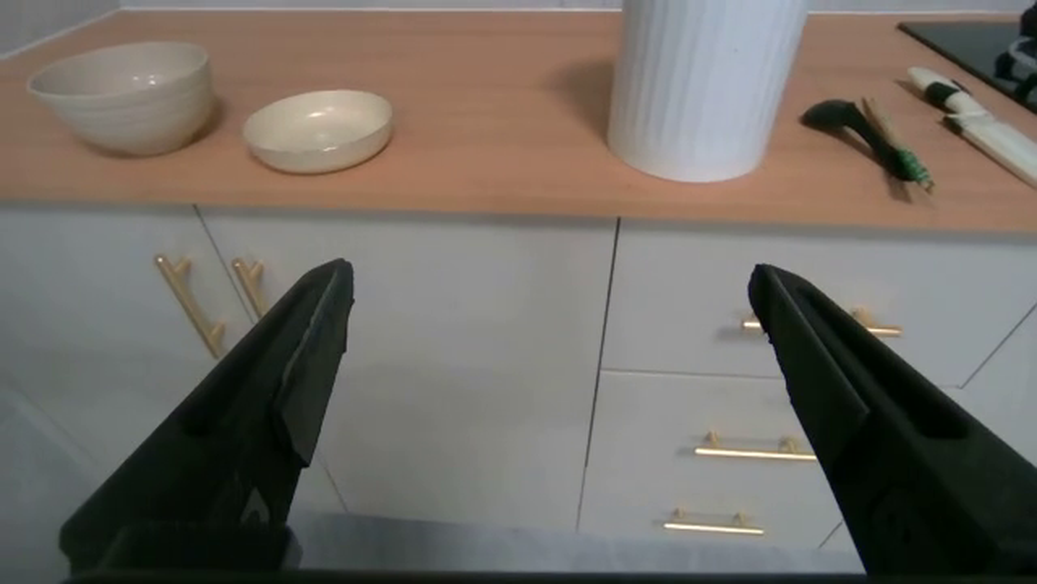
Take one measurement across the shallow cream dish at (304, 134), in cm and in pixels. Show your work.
Actual size ≈ 13.5 cm
Endpoints: (248, 147), (392, 116)
Size in the image = √((392 - 248)² + (147 - 116)²) = 147 px
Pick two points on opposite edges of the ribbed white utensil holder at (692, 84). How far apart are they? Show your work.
Actual size ≈ 13.1 cm
Endpoints: (615, 75), (781, 95)
Size in the image = √((781 - 615)² + (95 - 75)²) = 167 px
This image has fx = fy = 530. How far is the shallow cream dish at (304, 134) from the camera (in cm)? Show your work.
Distance = focal length × actual size / size in the image = 530 × 13.5 / 147 = 48.7 cm
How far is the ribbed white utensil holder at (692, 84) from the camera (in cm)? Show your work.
Distance = focal length × actual size / size in the image = 530 × 13.1 / 167 = 41.6 cm
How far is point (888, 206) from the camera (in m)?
0.431
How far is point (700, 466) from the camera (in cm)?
74.2
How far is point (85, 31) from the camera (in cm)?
77.8
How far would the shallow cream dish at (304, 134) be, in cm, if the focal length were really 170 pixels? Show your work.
Distance = focal length × actual size / size in the image = 170 × 13.5 / 147 = 15.6 cm
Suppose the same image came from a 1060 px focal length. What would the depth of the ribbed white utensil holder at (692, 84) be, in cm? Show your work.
Distance = focal length × actual size / size in the image = 1060 × 13.1 / 167 = 83.1 cm
